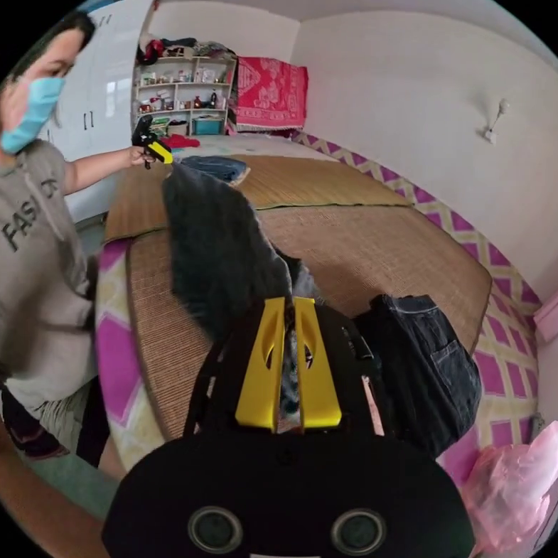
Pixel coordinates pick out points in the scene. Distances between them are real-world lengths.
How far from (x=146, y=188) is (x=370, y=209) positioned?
1.845 m

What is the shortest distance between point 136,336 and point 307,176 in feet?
6.550

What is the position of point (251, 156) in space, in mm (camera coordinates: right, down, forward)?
(-346, -1507, 2253)

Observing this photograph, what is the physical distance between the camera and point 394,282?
0.949 m

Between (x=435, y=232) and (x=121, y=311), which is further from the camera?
(x=435, y=232)

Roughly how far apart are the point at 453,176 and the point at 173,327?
10.146ft

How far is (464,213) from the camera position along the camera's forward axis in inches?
68.63

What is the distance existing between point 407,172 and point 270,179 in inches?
79.79

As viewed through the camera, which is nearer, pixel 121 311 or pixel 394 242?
pixel 121 311

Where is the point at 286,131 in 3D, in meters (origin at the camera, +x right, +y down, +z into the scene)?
(0.118, -3.178, 3.747)

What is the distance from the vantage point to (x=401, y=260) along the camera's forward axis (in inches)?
44.42

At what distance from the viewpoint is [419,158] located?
2050 millimetres

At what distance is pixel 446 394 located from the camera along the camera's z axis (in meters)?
0.404

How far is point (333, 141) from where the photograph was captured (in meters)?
3.188

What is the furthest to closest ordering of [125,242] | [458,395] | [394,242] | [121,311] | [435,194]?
[435,194], [394,242], [125,242], [121,311], [458,395]

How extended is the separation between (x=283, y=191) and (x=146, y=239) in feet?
3.376

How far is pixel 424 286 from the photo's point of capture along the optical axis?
99.0 centimetres

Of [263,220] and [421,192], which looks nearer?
[263,220]

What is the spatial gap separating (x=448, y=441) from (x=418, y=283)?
85.9 cm

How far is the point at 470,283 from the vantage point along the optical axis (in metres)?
1.193

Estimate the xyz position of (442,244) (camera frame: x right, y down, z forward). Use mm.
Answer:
(1586, -389, 1568)

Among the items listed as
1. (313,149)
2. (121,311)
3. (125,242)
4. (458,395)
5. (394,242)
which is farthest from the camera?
(313,149)

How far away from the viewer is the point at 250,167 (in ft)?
6.179
